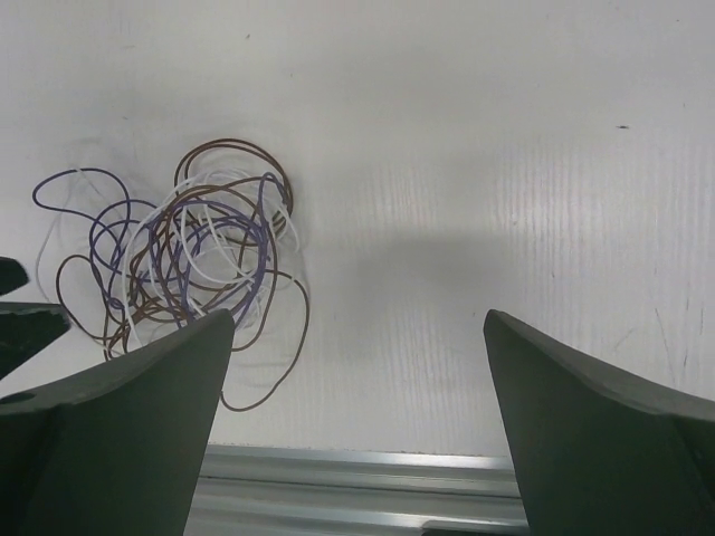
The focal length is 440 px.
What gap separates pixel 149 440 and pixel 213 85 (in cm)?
24.2

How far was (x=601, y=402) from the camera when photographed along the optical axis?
3.11 inches

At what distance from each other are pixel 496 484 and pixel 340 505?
0.333 feet

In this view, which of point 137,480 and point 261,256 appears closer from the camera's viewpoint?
point 137,480

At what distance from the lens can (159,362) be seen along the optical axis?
3.86 inches

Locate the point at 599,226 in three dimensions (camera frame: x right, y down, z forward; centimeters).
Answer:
(12.5, -2.1, 23.3)

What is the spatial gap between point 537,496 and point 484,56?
219 mm

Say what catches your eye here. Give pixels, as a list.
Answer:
- cables (190, 251)

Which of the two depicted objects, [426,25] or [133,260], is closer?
[426,25]

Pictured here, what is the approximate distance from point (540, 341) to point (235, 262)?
214 mm

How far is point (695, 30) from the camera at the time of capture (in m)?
0.220

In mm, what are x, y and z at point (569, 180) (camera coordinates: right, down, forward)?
(110, -45, 235)

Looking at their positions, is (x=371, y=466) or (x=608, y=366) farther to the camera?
(x=371, y=466)

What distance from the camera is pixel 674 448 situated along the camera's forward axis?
0.199 feet

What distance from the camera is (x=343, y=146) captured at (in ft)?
0.856

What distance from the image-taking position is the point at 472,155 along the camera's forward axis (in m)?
0.246

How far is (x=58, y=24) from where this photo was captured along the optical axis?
0.972ft

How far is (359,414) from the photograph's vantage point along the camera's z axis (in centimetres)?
27.5
